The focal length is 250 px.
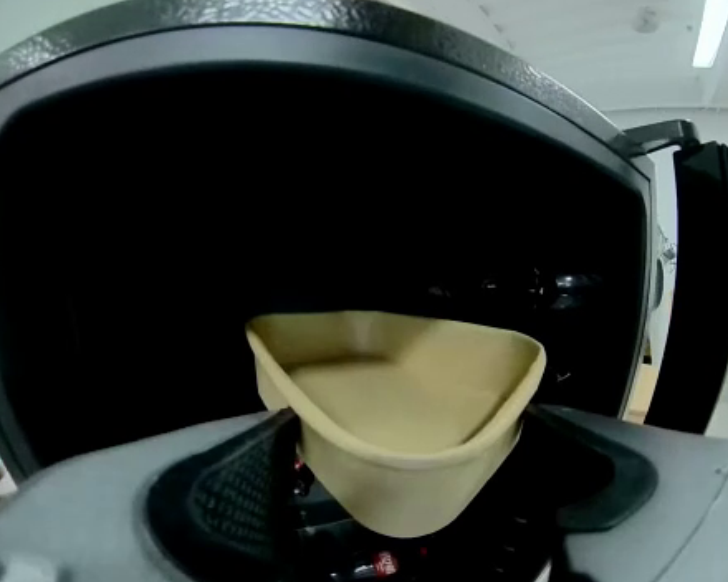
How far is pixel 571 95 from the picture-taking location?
73 mm

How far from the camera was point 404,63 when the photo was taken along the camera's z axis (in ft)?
0.188

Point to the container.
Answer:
(396, 412)

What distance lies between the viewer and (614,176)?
0.091 metres

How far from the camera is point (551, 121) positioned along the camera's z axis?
0.244ft

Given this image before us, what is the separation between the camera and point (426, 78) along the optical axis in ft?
0.197

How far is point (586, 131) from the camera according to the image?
0.080 metres

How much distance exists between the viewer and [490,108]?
67 mm
